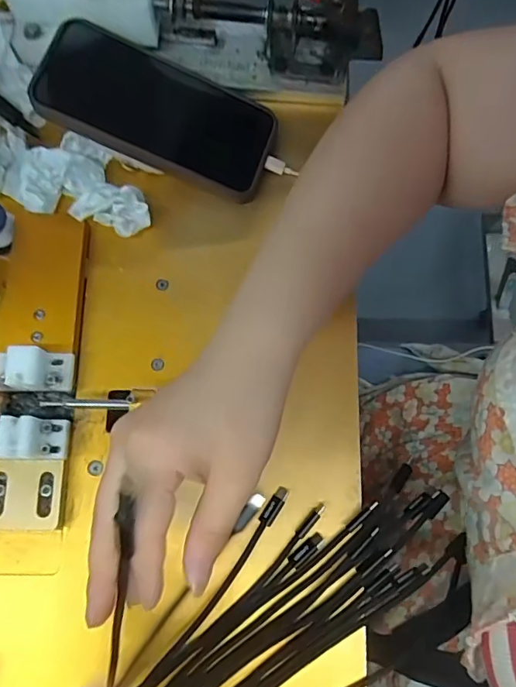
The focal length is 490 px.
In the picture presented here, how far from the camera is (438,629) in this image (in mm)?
351

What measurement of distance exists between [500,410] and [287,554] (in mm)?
155

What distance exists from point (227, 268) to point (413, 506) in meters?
0.212

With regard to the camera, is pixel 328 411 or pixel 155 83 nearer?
pixel 328 411

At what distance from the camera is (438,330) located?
1137mm

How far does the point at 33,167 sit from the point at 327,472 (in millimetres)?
299

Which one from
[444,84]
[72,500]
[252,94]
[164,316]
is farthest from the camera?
[252,94]

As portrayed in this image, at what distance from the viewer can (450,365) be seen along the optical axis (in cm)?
44.8

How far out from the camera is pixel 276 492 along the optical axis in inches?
12.35

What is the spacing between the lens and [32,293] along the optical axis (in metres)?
0.359

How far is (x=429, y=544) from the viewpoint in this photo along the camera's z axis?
14.04 inches

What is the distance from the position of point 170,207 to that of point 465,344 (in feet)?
3.047

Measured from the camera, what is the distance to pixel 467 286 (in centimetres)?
107.3

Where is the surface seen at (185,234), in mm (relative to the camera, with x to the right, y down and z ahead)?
(-53, -77, 378)

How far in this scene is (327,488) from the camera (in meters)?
0.315

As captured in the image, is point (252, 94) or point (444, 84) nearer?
point (444, 84)

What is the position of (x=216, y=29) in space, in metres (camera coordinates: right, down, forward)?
(-0.030, -0.237, 0.412)

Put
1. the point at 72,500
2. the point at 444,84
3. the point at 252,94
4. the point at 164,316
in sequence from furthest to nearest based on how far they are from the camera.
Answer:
the point at 252,94
the point at 164,316
the point at 72,500
the point at 444,84

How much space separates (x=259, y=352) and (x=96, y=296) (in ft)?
0.576

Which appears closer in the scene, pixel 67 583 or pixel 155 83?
pixel 67 583

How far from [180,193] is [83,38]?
0.122m

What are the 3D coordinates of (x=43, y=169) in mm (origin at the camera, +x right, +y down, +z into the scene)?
(-152, -120, 375)

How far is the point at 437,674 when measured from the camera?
33.7 cm
